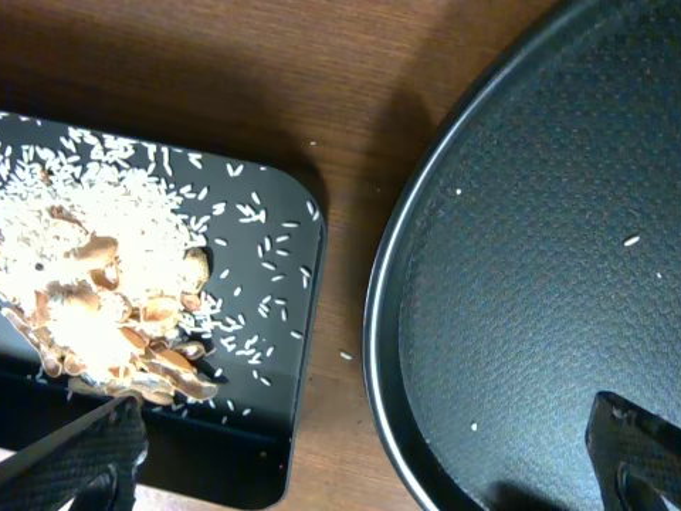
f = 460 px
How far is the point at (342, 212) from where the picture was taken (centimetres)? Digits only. 21.6
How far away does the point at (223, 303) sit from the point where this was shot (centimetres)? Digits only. 24.5
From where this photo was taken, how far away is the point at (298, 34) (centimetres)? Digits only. 19.1
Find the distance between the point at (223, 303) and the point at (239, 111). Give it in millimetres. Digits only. 98
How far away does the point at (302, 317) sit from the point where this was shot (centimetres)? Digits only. 24.0
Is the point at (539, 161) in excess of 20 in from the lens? nope
